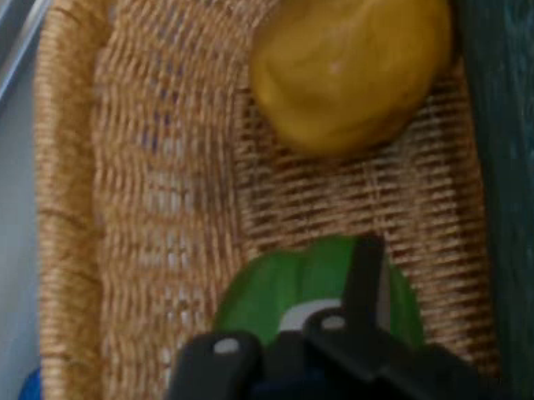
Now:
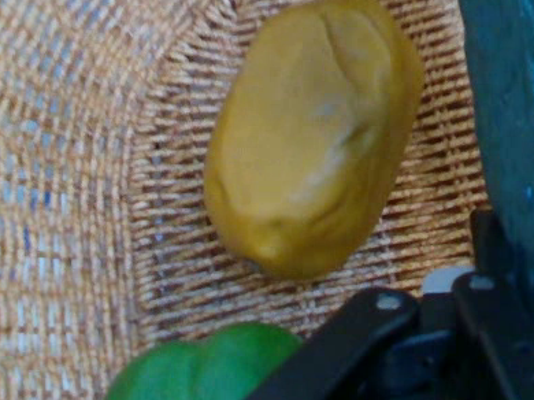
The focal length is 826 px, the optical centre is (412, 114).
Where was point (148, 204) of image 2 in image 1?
[247, 150]
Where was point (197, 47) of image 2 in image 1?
hidden
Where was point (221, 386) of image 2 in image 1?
[320, 279]
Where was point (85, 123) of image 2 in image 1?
[195, 82]
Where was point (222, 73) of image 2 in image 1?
hidden
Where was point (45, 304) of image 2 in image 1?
[166, 228]
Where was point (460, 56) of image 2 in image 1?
hidden
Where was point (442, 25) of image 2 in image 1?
out of view
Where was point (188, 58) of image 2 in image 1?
hidden
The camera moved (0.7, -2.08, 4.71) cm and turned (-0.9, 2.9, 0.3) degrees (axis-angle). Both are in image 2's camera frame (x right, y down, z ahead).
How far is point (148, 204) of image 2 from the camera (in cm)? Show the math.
Match in image 1: (247, 150)
Lens distortion: small
With the camera's turn undone = (247, 150) rotated by (0.9, -2.9, -0.3) degrees = (203, 138)
Parallax in y = 138 − 204 = -66 px
Pixels from centre = 138 − 114 = 24 px
Depth = (focal length × move down − pixels from centre × move ahead) / parallax = (826 × (-2.08) − 24 × 4.71) / (-66) = (-1718.08 − 113.04) / (-66) = -1831.12 / (-66) = 27.7 cm
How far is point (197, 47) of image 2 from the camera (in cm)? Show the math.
Match in image 1: hidden, so can't triangulate
Depth by eye ≈ 30.7 cm
